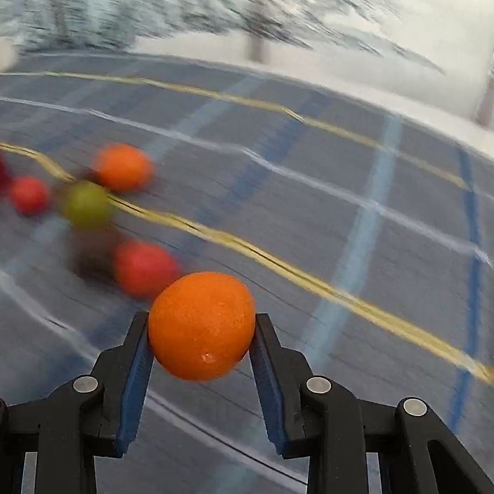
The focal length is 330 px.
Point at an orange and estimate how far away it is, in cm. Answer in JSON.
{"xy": [203, 318], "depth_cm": 10.2}
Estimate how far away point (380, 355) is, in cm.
16.6
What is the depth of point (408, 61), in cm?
47.1
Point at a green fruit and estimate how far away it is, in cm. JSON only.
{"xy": [86, 206], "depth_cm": 22.2}
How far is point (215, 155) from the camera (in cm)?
30.6
